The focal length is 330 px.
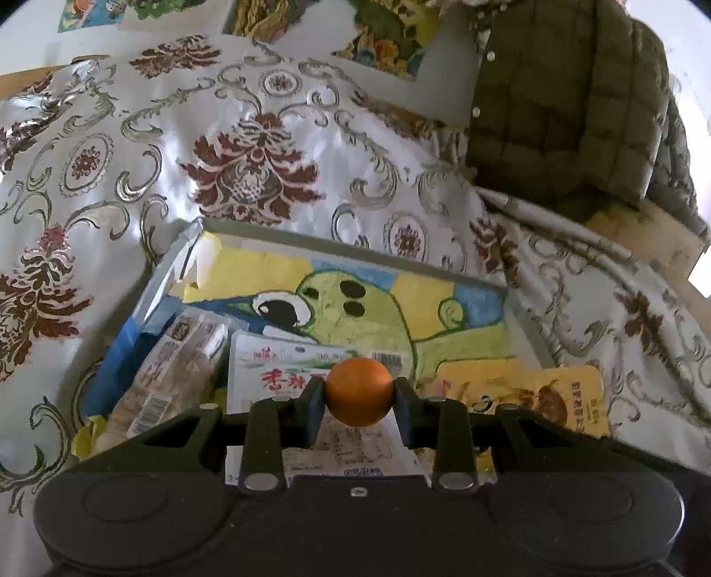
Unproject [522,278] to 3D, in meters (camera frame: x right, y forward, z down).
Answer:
(0.235, 0.440, -0.041)

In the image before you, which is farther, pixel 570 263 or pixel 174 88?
pixel 570 263

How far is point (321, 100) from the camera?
0.418m

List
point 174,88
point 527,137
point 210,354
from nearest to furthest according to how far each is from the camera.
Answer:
point 210,354
point 174,88
point 527,137

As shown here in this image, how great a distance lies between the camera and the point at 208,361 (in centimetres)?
18.2

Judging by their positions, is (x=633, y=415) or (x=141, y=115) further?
(x=141, y=115)

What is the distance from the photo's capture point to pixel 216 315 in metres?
0.217

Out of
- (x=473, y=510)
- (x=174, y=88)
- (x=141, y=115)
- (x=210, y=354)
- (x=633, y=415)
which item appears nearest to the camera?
(x=473, y=510)

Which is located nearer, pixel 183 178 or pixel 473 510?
pixel 473 510

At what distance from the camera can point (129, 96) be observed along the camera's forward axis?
0.293m

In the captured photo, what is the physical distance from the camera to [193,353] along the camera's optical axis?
180mm

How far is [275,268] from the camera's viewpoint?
30.4 centimetres

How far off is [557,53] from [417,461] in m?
0.702

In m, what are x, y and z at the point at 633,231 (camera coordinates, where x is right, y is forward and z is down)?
(0.458, 0.404, -0.125)

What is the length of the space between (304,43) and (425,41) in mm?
326

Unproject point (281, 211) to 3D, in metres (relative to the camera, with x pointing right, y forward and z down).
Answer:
(-0.084, 0.341, -0.102)

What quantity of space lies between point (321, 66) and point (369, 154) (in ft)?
0.806

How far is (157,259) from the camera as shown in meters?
0.263

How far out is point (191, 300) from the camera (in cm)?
24.4

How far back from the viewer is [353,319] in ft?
0.971

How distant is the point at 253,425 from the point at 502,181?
64.8 cm

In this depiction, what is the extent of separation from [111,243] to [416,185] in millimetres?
370

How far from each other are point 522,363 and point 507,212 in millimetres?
336
